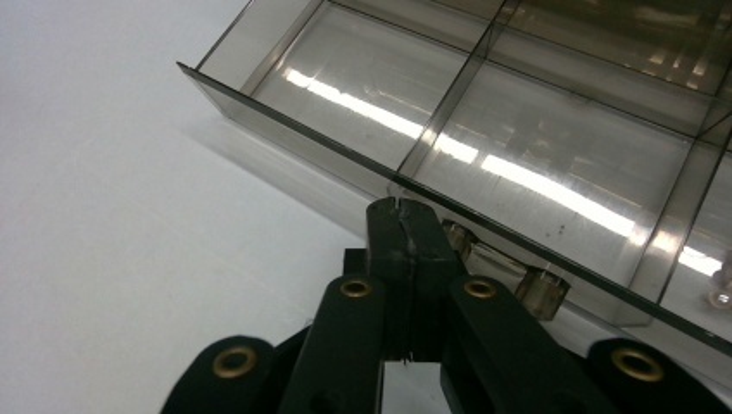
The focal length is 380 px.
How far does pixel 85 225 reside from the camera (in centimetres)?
13.9

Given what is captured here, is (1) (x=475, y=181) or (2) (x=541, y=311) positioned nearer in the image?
(2) (x=541, y=311)

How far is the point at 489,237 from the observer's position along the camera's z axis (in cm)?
8.5

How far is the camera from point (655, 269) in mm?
108

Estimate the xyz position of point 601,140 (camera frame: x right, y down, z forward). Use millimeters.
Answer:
(78, -22, 124)

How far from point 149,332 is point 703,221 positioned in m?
0.175

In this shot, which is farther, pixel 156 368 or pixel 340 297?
pixel 156 368

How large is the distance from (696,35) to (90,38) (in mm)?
247

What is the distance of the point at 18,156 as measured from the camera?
154mm

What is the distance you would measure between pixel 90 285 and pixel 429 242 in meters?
0.123

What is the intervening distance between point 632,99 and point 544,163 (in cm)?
3.9

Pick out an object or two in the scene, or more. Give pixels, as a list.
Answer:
- clear handle [508, 269]

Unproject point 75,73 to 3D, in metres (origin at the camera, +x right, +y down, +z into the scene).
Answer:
(-0.130, -0.060, 0.166)

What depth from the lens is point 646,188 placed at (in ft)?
0.382

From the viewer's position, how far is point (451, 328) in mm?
70

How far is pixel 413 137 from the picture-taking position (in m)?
0.133

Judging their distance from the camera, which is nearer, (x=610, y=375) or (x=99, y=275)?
(x=610, y=375)

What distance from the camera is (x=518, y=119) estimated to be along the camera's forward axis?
13.0 cm
